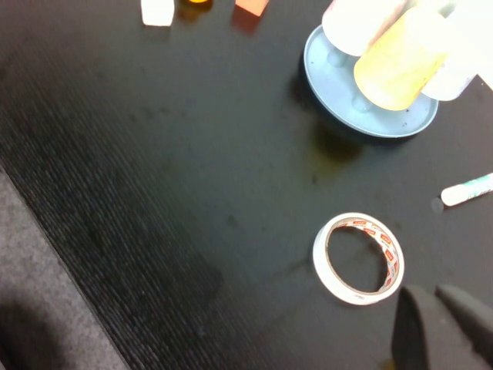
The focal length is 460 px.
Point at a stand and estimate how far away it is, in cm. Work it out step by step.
Location: (339, 101)
Endpoints: (303, 58), (417, 133)
Apparent size = √((417 − 303)² + (133 − 58)²) = 136 px
True size ≈ 16.5 cm
Depth = focal length × true size ÷ apparent size = 460 × 16.5 ÷ 136 = 55.8 cm
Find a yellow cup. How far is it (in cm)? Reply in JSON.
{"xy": [400, 58], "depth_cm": 46.1}
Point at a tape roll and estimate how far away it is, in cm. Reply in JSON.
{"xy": [358, 258], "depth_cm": 48.0}
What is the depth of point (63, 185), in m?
0.426
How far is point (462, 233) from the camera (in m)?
0.532
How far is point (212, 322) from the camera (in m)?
0.411
